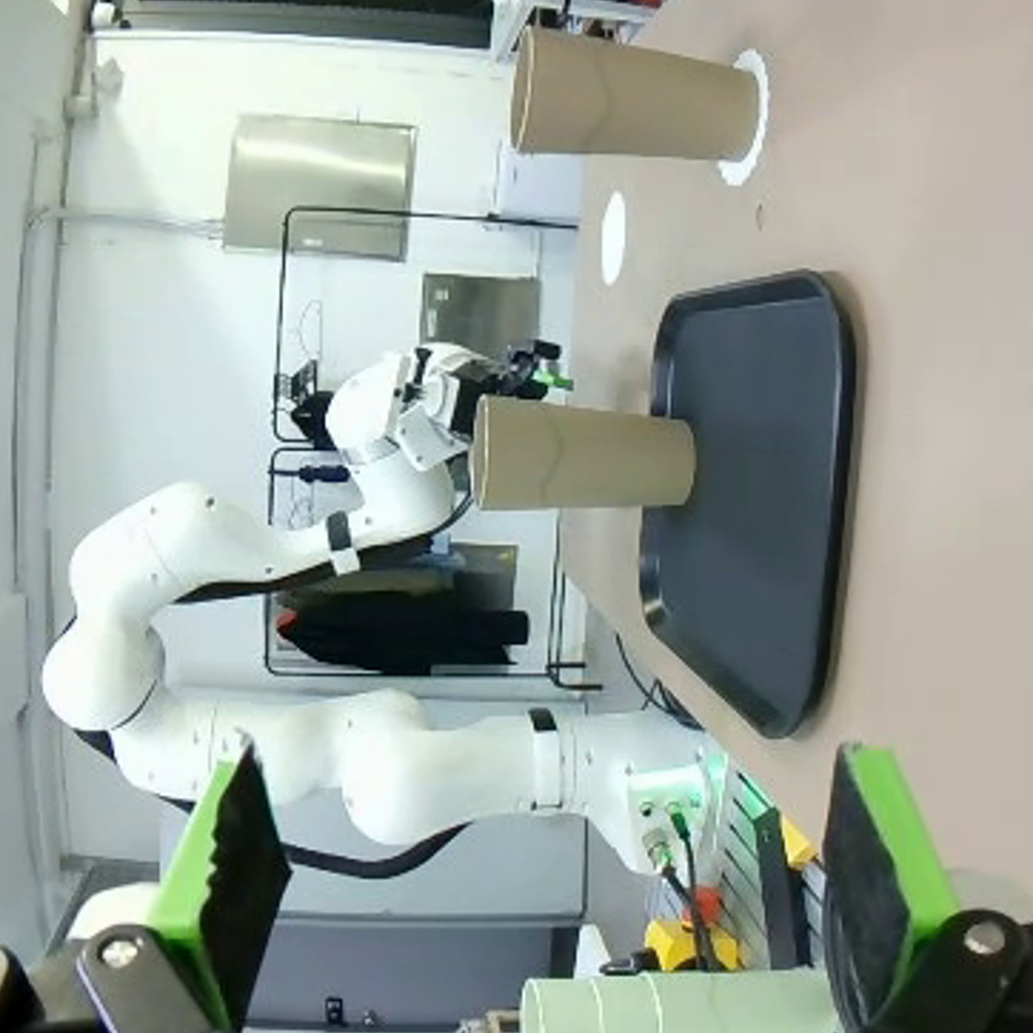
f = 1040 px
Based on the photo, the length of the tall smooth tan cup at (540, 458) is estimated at 0.162 m.
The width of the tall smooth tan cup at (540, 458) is 0.070 m.
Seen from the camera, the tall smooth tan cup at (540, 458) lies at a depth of 0.724 m.
